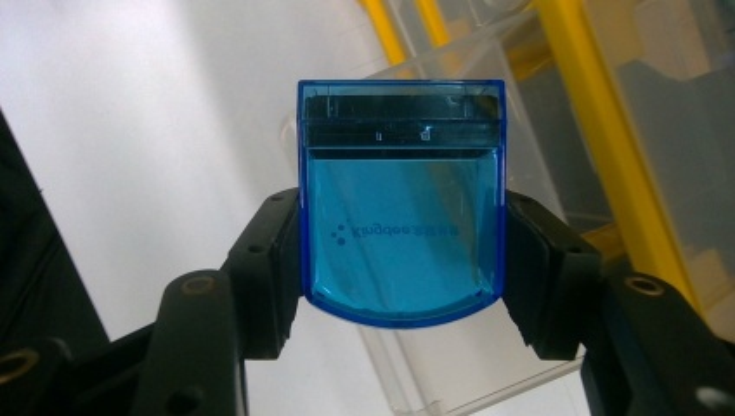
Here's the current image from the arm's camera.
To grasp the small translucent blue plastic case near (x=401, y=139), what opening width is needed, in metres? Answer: around 0.048m
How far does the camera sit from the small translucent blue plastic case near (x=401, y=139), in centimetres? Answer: around 8.7cm
